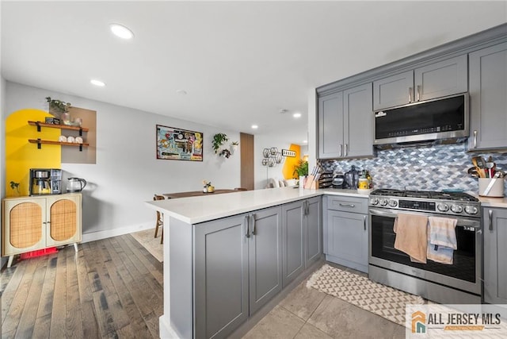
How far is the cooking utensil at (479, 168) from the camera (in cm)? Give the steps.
Edges: (477, 156), (483, 178)
Actual span ≈ 22.9 cm
Span in the image = √((483 − 477)² + (178 − 156)²) = 23 px
Focal length ≈ 190 px
Depth = focal length × actual span / span in the image = 190 × 22.9 / 23 = 189.2 cm
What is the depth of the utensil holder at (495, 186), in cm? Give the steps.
Edges: (478, 187), (504, 187)
Actual span ≈ 24.1 cm
Span in the image = 504 − 478 = 26 px
Depth = focal length × actual span / span in the image = 190 × 24.1 / 26 = 176.1 cm
